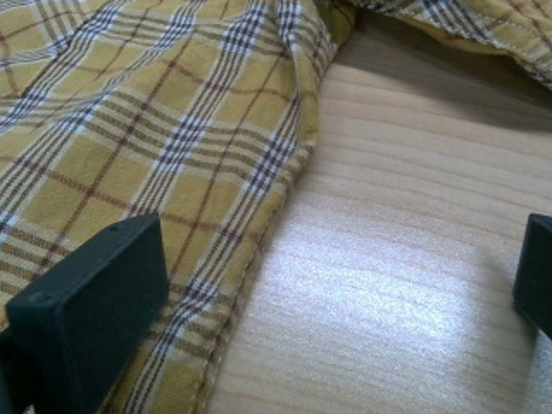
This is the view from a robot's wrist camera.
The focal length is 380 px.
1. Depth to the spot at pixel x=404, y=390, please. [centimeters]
9.2 cm
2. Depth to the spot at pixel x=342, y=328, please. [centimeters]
10.0 cm
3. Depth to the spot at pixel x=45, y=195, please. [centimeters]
10.5 cm
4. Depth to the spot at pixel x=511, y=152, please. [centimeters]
11.5 cm
